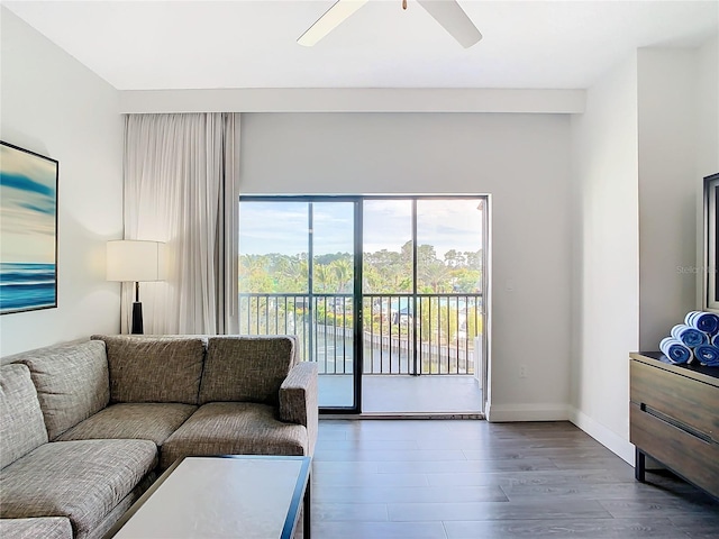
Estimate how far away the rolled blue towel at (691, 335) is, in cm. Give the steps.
Edges: (675, 325), (706, 344)
Actual size ≈ 20.5 cm
Size in the image = √((706 − 675)² + (344 − 325)²) = 36 px
Focal length ≈ 420 px
Distance = focal length × actual size / size in the image = 420 × 20.5 / 36 = 239.2 cm
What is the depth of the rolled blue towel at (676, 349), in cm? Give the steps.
Edges: (661, 340), (689, 363)
Actual size ≈ 20.8 cm
Size in the image = √((689 − 661)² + (363 − 340)²) = 36 px
Distance = focal length × actual size / size in the image = 420 × 20.8 / 36 = 242.7 cm
